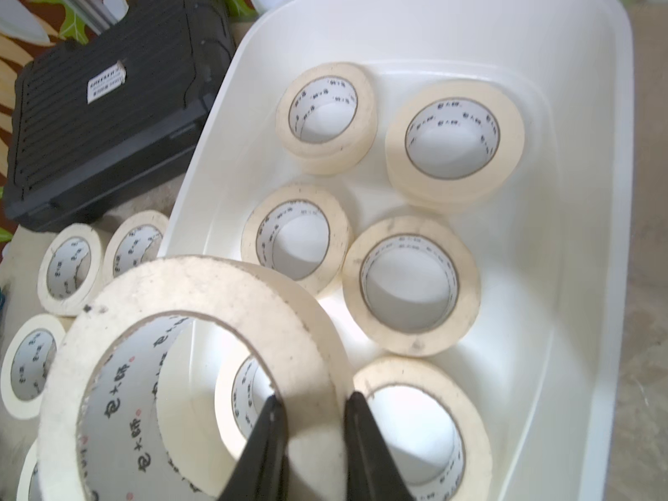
how far away is pixel [468, 380] from the camera in this shot
Options: 18 inches | 32 inches | 5 inches | 10 inches
=> 10 inches
Work out how far pixel [387, 279] is from the camera's viewpoint.
Options: 20 inches | 11 inches
=> 11 inches
In this image, which is closer: pixel [383, 234] or pixel [589, 411]?
Options: pixel [383, 234] | pixel [589, 411]
=> pixel [589, 411]
Which is nearer to us in this shot, pixel [514, 64] or pixel [140, 31]?
Options: pixel [514, 64] | pixel [140, 31]
=> pixel [514, 64]
Tell me if pixel [404, 297] is nearer to the camera than 4.7 inches.
Options: Yes | No
=> No
